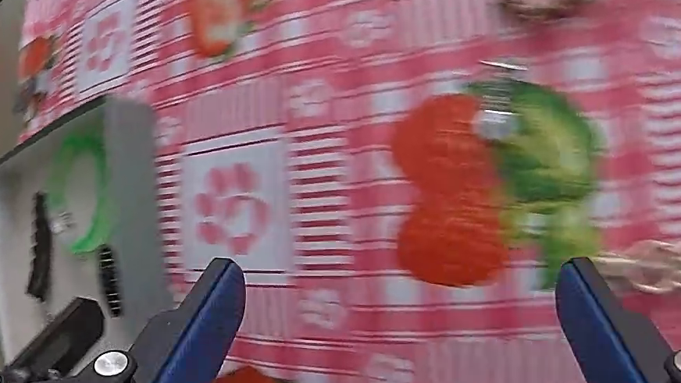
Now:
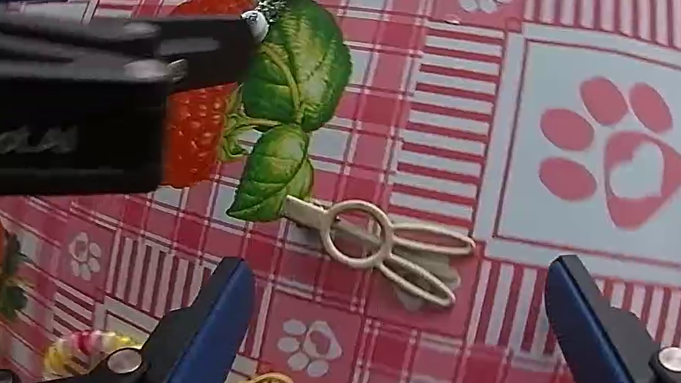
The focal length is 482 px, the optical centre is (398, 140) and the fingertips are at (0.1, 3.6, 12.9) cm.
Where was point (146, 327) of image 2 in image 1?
out of view
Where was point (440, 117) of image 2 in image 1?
[676, 154]
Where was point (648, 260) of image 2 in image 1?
out of view
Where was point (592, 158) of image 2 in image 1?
out of view
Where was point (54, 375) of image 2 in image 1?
out of view
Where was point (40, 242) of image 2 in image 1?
[327, 377]
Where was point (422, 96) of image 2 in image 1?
[657, 142]
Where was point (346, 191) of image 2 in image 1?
[627, 238]
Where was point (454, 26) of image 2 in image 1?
[660, 76]
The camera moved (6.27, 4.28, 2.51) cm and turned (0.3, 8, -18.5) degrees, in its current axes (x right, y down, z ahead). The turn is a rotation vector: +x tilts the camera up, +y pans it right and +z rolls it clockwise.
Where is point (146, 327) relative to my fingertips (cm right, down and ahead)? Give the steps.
Same point in image 1: out of view, so can't triangulate
Depth by eye: about 14.4 cm
Right of the camera: about -8.9 cm
Down from the camera: about 6.6 cm
From the fingertips = (right, down, depth) - fingertips = (-8.9, 6.6, 14.4) - (0.1, 3.6, 12.9) = (-9.0, 3.0, 1.5) cm
Between the fingers? no
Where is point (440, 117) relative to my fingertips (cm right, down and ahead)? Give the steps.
Same point in image 1: (676, 154)
Lens distortion: too large to triangulate
Depth by eye: about 14.5 cm
Right of the camera = (x - centre x) * depth / focal length = (440 - 398) * 14.5 / 482 = 1.3 cm
Down from the camera = (y - centre y) * depth / focal length = (117 - 140) * 14.5 / 482 = -0.7 cm
From the fingertips = (right, down, depth) - fingertips = (1.3, -0.7, 14.5) - (0.1, 3.6, 12.9) = (1.2, -4.3, 1.6) cm
Between the fingers? no
